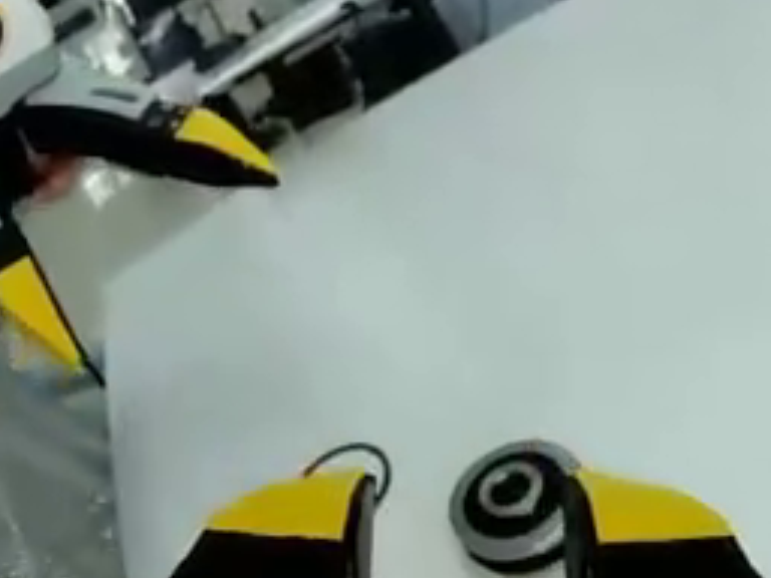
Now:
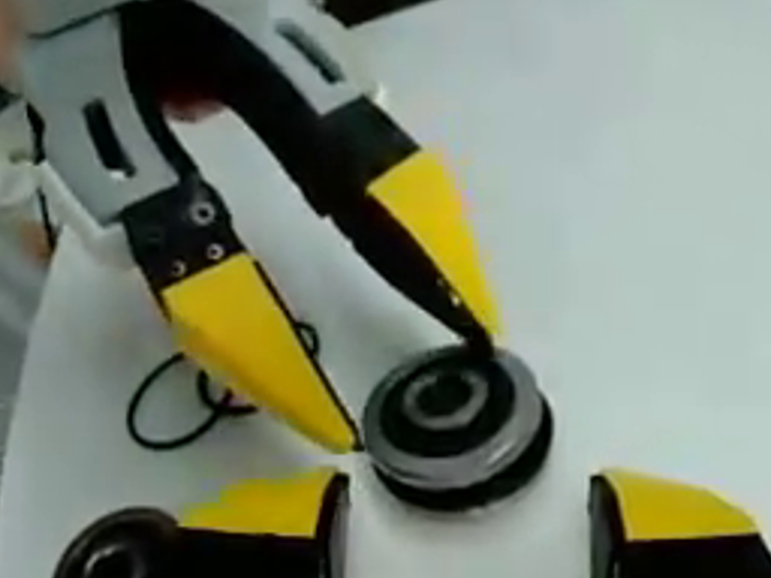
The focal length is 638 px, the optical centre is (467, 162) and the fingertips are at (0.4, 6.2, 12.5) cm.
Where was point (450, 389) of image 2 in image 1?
[513, 482]
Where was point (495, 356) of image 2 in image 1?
[541, 448]
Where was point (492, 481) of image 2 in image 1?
[553, 548]
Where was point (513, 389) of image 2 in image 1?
[561, 474]
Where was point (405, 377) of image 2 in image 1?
[477, 476]
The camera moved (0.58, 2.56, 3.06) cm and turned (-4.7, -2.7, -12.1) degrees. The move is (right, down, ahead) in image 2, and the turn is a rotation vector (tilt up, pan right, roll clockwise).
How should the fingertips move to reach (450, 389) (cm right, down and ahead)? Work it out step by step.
Match in image 1: (513, 482)
Lens distortion: too large to triangulate
Estimated depth ≈ 13.9 cm
Right of the camera ≈ -0.4 cm
Down from the camera ≈ 5.2 cm
Offset = (right, down, depth) - fingertips = (-0.4, 5.2, 13.9) - (0.4, 6.2, 12.5) = (-0.8, -1.0, 1.4) cm
If I closed now, would that point be between the fingertips? maybe
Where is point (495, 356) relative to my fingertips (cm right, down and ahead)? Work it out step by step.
Match in image 1: (541, 448)
Lens distortion: too large to triangulate
Estimated depth ≈ 14.6 cm
Right of the camera ≈ 0.7 cm
Down from the camera ≈ 4.6 cm
Offset = (right, down, depth) - fingertips = (0.7, 4.6, 14.6) - (0.4, 6.2, 12.5) = (0.3, -1.6, 2.1) cm
If I closed now, would that point be between the fingertips? no
